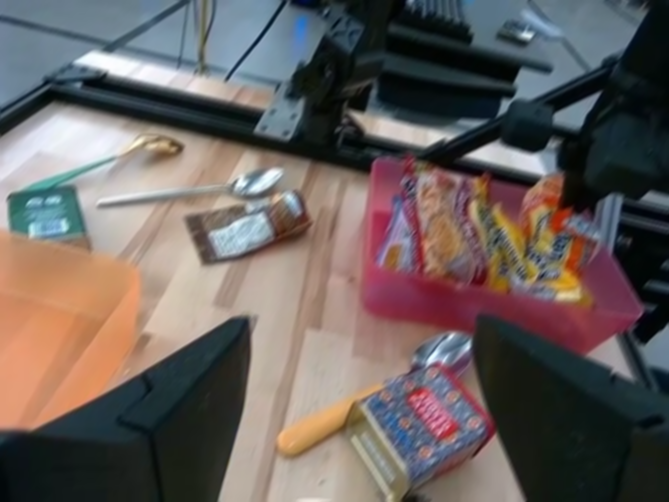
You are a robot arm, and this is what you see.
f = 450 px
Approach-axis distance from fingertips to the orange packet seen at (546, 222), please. approximately 322 mm
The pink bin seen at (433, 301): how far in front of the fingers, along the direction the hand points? approximately 272 mm
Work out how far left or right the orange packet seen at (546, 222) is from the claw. 204 mm right
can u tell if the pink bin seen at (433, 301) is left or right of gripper right
